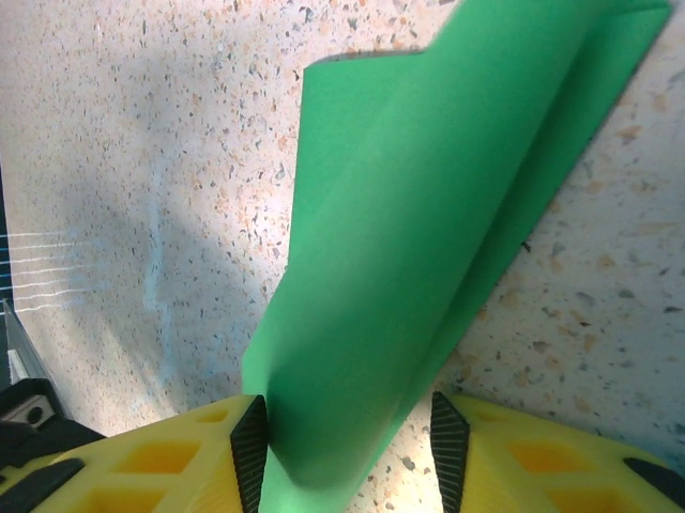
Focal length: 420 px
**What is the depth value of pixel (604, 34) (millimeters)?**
64 mm

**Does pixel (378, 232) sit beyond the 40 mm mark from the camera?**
yes

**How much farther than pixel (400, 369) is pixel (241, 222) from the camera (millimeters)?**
53 mm

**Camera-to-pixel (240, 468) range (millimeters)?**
74 mm

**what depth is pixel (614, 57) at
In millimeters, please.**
64 mm

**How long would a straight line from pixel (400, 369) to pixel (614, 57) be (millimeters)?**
68 mm

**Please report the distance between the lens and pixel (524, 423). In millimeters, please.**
74 mm

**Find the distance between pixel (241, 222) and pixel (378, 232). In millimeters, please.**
74 mm

